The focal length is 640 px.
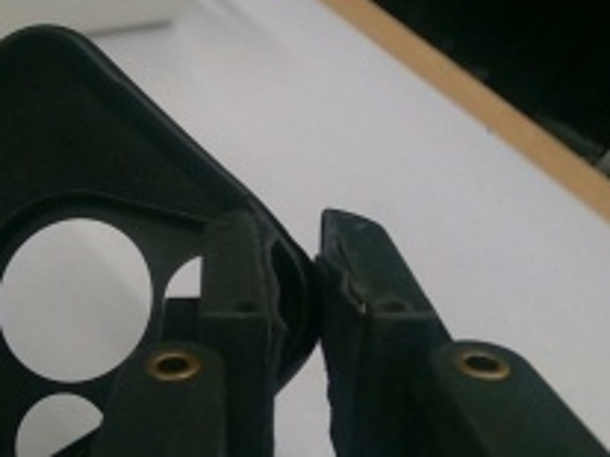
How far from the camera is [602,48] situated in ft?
5.55

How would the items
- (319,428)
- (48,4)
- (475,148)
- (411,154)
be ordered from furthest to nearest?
(475,148)
(411,154)
(48,4)
(319,428)

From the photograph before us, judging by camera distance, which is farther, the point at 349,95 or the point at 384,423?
the point at 349,95

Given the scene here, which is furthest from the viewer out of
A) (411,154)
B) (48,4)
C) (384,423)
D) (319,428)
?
(411,154)

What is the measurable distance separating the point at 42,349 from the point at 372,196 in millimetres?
178

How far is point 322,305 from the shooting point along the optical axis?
96mm

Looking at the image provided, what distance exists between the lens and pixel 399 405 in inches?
3.17

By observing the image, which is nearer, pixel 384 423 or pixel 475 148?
pixel 384 423

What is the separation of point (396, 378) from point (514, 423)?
0.063ft

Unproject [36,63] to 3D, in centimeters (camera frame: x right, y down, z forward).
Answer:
(-4.2, -2.6, 9.5)

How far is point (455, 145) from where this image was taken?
0.38 m

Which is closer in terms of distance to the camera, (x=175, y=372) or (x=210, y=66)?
(x=175, y=372)

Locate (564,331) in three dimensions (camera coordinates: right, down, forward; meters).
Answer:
(0.116, 0.047, 0.304)

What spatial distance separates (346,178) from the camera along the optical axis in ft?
1.05

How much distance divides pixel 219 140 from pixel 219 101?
3.1 centimetres

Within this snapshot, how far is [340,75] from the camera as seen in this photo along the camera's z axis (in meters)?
0.39

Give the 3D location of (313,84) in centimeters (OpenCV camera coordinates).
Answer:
(0.4, -8.3, 37.1)

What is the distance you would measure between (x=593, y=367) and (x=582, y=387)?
17 millimetres

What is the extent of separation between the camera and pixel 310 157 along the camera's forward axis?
1.054 feet

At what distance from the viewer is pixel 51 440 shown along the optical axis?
16.9cm

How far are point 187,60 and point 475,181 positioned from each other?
0.17 m

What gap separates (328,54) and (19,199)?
1.088 feet

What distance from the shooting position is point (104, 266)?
226 millimetres
